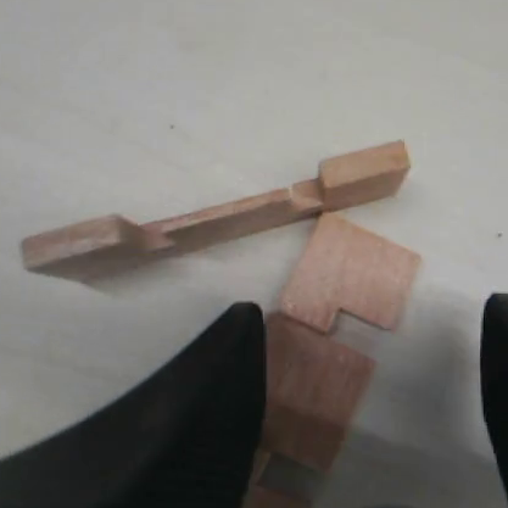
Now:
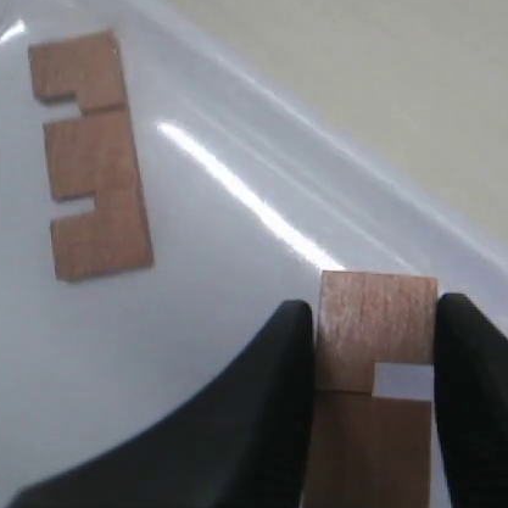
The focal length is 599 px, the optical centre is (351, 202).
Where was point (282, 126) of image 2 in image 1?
out of view
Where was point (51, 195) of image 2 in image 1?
out of view
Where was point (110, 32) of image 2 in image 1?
out of view
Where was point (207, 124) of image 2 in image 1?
out of view
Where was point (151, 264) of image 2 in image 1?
out of view
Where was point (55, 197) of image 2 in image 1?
out of view
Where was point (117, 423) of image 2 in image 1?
out of view
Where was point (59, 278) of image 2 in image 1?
out of view
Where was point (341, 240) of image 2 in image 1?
out of view
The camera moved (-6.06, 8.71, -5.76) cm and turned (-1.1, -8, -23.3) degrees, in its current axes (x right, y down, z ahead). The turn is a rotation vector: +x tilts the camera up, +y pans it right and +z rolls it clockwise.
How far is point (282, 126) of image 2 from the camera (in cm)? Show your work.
Same point in image 1: out of view, so can't triangulate
Estimated depth ≈ 18.6 cm
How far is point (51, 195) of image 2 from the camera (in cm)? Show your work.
Same point in image 1: out of view, so can't triangulate
Estimated depth ≈ 18.0 cm
